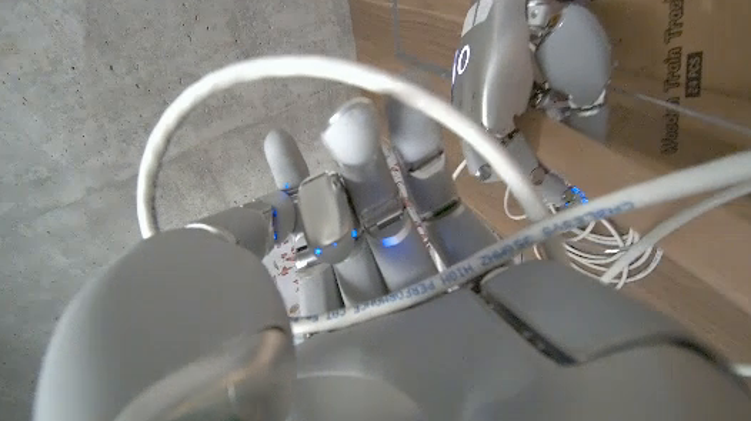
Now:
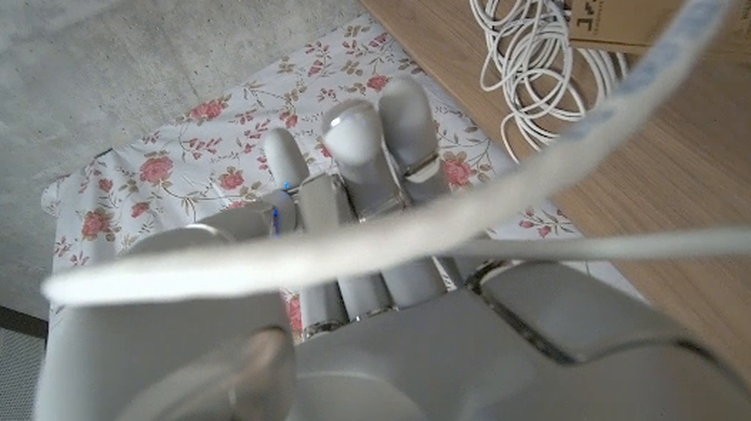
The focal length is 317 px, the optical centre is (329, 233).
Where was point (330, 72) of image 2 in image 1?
hidden
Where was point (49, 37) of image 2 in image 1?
[116, 186]
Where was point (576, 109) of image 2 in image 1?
[609, 233]
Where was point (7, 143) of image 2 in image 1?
[65, 275]
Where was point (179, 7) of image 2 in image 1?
[225, 154]
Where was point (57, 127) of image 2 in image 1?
[110, 258]
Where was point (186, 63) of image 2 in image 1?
[228, 195]
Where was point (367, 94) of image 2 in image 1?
hidden
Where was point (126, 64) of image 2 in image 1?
[177, 201]
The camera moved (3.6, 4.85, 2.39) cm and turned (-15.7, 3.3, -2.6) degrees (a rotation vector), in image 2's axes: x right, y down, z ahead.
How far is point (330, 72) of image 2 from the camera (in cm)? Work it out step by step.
Match in image 1: hidden, so can't triangulate
Depth by eye ≈ 80.3 cm
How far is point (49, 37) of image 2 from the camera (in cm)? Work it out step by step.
Match in image 1: (116, 186)
Lens distortion: small, but non-square pixels can throw off triangulation
Depth by eye ≈ 72.1 cm
